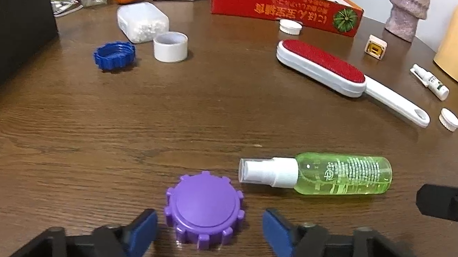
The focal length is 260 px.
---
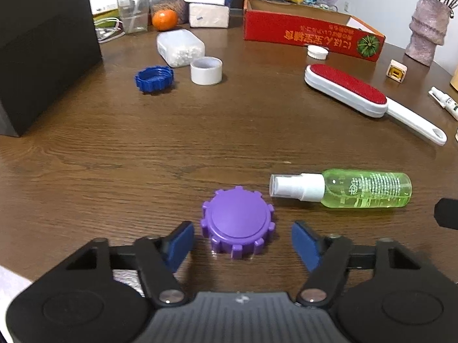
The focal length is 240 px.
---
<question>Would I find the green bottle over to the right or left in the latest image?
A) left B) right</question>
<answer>B</answer>
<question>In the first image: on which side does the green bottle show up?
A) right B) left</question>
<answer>A</answer>
